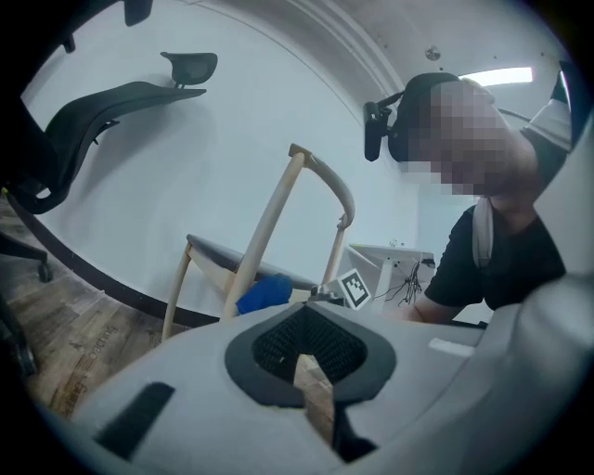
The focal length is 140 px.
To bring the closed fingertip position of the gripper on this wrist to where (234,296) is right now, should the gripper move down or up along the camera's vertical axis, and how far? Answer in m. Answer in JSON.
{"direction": "down", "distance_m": 0.040}

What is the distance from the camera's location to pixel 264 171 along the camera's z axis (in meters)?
0.704

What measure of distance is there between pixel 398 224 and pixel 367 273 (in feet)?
3.474

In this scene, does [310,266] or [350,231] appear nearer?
[310,266]

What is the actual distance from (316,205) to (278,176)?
31.0 cm

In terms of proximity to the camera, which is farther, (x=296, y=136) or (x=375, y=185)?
(x=375, y=185)

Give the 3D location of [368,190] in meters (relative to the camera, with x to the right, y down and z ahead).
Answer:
(0.685, -0.456, 1.286)

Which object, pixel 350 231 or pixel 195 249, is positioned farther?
pixel 350 231

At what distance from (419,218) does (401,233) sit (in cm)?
46.2

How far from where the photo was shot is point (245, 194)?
0.651m

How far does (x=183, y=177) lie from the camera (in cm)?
48.6

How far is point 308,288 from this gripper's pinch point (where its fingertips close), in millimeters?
298

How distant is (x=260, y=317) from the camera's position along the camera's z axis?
3.32 inches

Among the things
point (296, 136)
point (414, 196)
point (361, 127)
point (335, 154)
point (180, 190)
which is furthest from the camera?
point (414, 196)

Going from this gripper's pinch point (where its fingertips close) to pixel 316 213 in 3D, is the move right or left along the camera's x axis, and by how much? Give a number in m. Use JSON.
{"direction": "right", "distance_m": 0.100}

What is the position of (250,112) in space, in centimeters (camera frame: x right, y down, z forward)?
(-29.0, -72.7, 64.0)

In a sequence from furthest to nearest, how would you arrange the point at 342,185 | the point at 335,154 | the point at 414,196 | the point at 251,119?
the point at 414,196, the point at 335,154, the point at 251,119, the point at 342,185

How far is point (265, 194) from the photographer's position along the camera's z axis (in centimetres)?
71.2

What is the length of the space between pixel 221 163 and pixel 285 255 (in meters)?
0.582

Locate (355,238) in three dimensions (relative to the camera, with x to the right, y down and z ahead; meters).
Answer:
(0.482, 0.024, 1.149)

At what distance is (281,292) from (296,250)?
622mm

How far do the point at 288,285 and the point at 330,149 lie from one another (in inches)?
44.85

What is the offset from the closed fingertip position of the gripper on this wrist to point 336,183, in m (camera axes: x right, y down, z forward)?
(0.078, -0.177, 0.199)

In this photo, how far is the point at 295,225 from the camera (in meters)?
0.818

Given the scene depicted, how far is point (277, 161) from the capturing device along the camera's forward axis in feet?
2.449

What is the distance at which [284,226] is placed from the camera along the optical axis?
2.548 ft

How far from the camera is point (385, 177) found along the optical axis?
158.0cm
